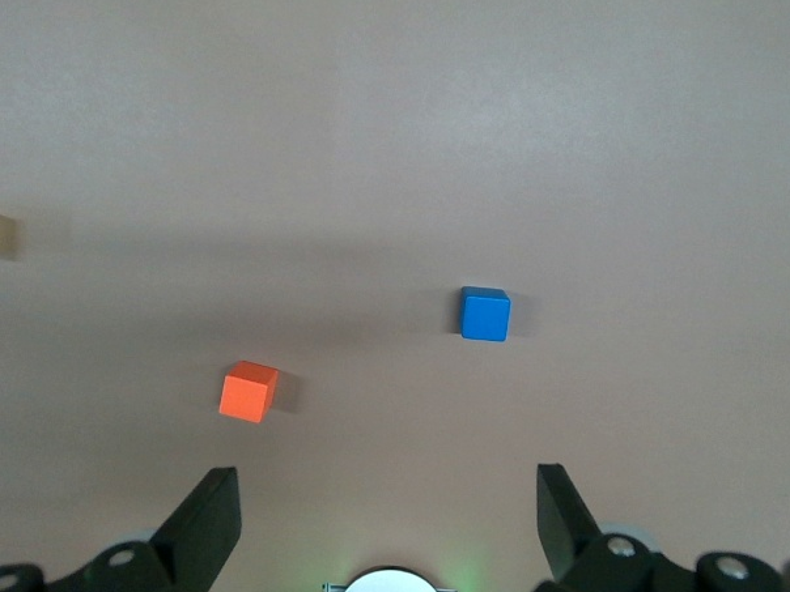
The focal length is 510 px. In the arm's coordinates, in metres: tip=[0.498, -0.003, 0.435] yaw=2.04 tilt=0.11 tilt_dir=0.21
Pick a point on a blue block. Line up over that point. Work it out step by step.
Blue block: at (487, 307)
Going straight down, the gripper lands at: (418, 259)
Offset right in the image ≈ 0.075 m
Offset up in the image ≈ -0.046 m
Image right, in the arm's axes = (cos(yaw), sin(yaw)) = (cos(2.04), sin(2.04)) = (-0.452, 0.892)
Image up, in the arm's axes = (-sin(yaw), cos(yaw)) = (-0.892, -0.452)
Move = offset right × image right + offset up × image up = 0.075 × (-0.452, 0.892) + (-0.046) × (-0.892, -0.452) = (0.007, 0.088) m
Goal = tip + move = (0.498, -0.003) + (0.007, 0.088) = (0.505, 0.085) m
Length of the move = √(0.007² + 0.088²) = 0.088 m
Lined up before moving (within 0.02 m)? 0.088 ≥ 0.02, so no
